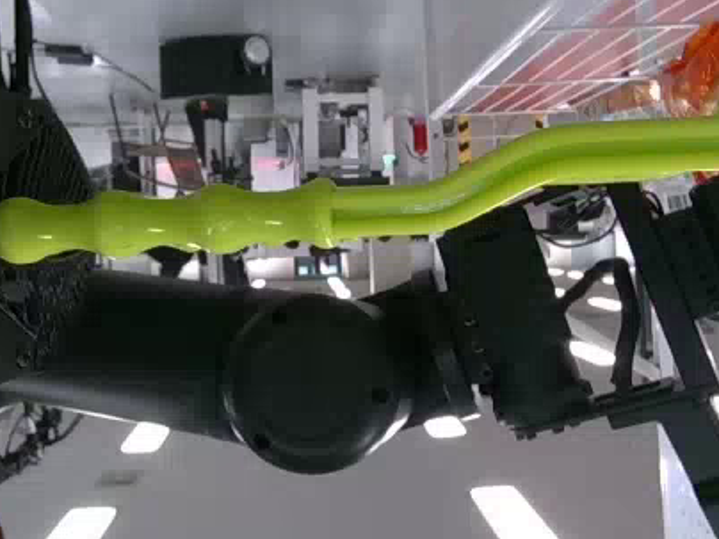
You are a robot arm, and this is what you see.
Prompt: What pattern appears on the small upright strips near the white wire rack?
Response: Black and yellow stripes

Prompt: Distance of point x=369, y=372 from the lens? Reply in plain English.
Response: The z-distance from the camera to point x=369, y=372 is 292 millimetres.

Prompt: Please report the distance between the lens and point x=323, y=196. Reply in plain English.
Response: Measured from the camera, point x=323, y=196 is 151 millimetres away.

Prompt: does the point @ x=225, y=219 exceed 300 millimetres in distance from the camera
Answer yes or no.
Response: no

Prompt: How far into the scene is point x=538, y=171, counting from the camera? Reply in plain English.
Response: The range from the camera to point x=538, y=171 is 144 millimetres.

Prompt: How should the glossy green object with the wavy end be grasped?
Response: Firmly, around its wavy, contoured section

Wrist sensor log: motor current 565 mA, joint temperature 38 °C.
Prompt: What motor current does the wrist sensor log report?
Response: The reported motor current is 565 mA.

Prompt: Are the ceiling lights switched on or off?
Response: Switched on

